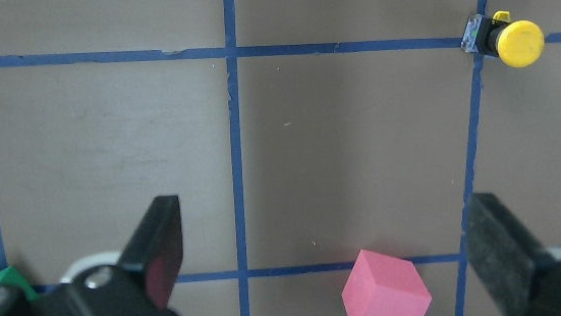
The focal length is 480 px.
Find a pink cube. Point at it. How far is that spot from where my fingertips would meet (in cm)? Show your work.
Where the fingertips would meet: pixel (323, 203), depth ≈ 15.9 cm
Pink cube: pixel (386, 298), depth ≈ 44.9 cm
Ahead = object depth − fingertip depth = 44.9 − 15.9 = 29.0 cm
Right of the fingertips ≈ 8.0 cm
Down from the fingertips ≈ 15.9 cm
Distance = √(ahead² + right² + down²) = √(29.0² + 8.0² + 15.9²) = 34.0 cm
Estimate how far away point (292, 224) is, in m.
0.487
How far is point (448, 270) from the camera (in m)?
0.518
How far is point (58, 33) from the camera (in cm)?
42.1
